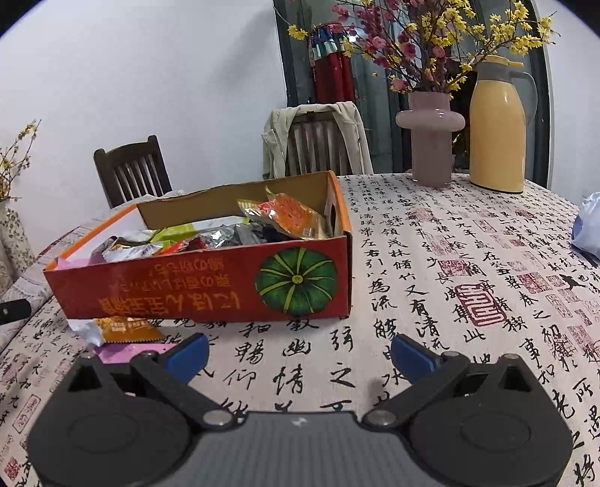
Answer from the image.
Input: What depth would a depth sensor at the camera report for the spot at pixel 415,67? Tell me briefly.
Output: I'd say 16.3 in.
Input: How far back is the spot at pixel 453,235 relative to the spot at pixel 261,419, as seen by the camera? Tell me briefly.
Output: I'd say 10.5 in.
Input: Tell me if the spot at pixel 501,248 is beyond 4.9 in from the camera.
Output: Yes.
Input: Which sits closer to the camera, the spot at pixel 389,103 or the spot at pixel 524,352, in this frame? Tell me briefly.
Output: the spot at pixel 524,352
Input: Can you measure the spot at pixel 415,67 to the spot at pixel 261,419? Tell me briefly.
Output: Around 24.2 in.
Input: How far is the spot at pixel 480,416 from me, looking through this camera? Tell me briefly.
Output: Approximately 1.9 in.
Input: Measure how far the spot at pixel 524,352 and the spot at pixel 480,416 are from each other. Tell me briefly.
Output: It's about 6.3 in.
